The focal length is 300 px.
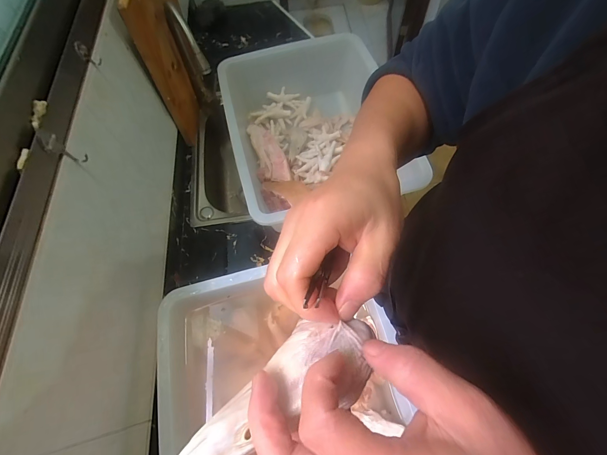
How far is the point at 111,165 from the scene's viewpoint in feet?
1.615

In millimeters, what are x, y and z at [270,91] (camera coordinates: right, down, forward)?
(-93, -379, 844)

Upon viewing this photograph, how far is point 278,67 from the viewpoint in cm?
79.3

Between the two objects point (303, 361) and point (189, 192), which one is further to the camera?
point (189, 192)

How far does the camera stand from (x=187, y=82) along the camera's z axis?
80.0cm

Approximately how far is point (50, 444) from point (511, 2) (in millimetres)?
571

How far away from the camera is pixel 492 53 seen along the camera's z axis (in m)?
0.222

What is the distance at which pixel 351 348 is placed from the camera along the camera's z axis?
17.5cm

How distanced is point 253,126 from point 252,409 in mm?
752

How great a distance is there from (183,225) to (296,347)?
645mm

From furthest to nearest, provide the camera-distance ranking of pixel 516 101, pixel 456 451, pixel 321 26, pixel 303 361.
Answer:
pixel 321 26 → pixel 516 101 → pixel 303 361 → pixel 456 451

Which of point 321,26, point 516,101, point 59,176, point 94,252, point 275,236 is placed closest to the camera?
point 516,101

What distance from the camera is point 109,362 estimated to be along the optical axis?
1.392ft

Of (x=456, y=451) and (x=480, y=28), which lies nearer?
(x=456, y=451)

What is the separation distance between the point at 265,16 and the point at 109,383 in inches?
43.47

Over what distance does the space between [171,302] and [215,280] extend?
82 millimetres

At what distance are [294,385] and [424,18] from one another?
128.1 centimetres

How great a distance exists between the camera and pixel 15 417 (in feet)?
0.937

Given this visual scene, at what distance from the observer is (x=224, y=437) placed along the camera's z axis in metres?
0.165

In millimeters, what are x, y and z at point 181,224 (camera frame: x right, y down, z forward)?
(-303, -8, 750)

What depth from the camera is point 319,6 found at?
1.774 m

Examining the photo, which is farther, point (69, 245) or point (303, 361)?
point (69, 245)

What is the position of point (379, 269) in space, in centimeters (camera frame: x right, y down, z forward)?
(4.5, 2.5, 17.8)
